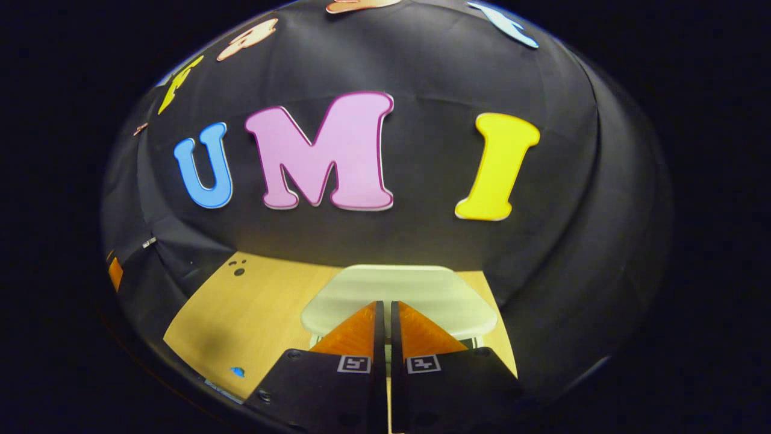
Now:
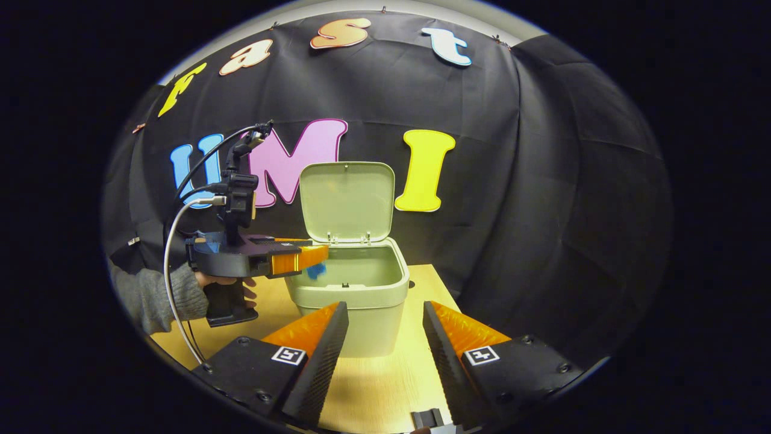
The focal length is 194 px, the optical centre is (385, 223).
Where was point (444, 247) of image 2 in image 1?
[502, 256]
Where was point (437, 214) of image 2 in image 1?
[502, 224]
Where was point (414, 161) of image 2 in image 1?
[487, 156]
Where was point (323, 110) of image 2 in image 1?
[355, 81]
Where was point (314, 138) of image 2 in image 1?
[344, 120]
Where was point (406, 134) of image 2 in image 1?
[479, 118]
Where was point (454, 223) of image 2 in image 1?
[519, 232]
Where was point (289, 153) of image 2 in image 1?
[310, 141]
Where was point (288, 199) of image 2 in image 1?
[314, 200]
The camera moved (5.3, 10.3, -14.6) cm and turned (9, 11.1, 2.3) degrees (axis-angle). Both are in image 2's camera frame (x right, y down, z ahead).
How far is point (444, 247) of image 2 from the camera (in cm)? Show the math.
Match in image 1: (502, 256)
Lens distortion: too large to triangulate
Depth by eye: about 75.1 cm
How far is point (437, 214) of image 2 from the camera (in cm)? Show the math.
Match in image 1: (502, 224)
Lens distortion: too large to triangulate
Depth by eye: about 66.5 cm
